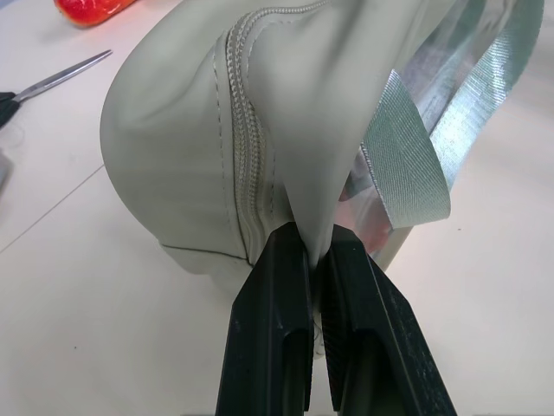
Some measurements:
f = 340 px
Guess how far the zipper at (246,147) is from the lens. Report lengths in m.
0.086 m.

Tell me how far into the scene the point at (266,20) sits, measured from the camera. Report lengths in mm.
82 mm.

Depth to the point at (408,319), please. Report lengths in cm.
6.3 cm.

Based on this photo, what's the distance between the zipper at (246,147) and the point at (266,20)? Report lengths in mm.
31 mm.

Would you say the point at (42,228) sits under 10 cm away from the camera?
No.

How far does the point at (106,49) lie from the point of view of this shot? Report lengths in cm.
37.3 cm.

